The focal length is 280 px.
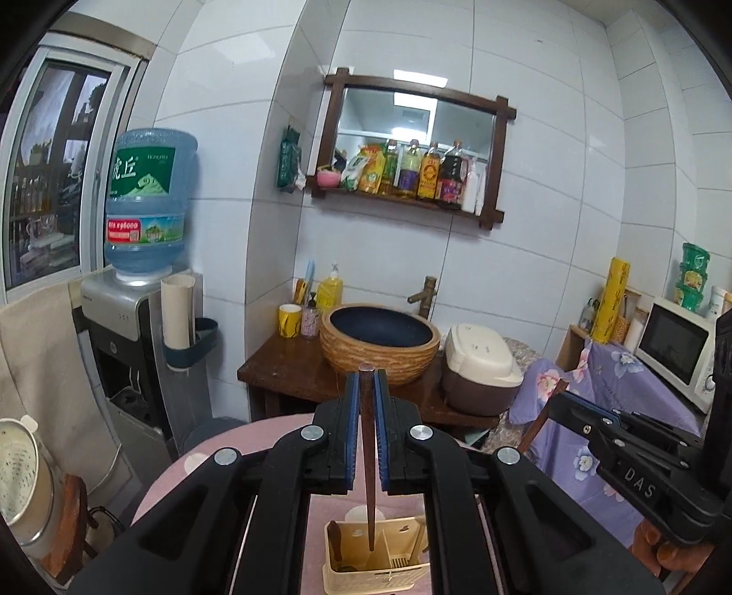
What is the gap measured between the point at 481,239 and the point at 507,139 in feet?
1.476

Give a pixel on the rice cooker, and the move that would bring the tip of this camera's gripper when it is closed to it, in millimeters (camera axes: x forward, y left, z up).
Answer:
(481, 366), offset (523, -288, -115)

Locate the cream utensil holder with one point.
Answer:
(380,568)

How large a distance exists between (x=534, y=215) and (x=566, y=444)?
2.878ft

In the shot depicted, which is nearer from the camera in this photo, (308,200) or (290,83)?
(290,83)

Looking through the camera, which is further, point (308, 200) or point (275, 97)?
point (308, 200)

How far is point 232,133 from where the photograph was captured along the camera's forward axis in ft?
2.031

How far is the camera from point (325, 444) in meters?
0.075

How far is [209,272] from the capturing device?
0.748 metres

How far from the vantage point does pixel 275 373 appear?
2.571ft

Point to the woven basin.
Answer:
(380,343)

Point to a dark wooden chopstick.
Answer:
(368, 458)

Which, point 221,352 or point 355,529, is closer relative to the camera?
point 355,529

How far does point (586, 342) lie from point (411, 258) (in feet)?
2.790

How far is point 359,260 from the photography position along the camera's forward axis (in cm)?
110.2

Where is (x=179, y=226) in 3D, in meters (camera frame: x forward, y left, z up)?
(0.623, 0.514, 0.222)

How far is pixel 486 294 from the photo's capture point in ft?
3.568

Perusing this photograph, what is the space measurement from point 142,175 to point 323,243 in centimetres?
74.1

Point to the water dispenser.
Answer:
(119, 330)

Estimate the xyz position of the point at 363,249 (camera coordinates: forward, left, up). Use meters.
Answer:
(1.087, 0.012, 0.228)

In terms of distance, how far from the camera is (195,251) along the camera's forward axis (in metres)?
0.732

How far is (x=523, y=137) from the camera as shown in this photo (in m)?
0.869
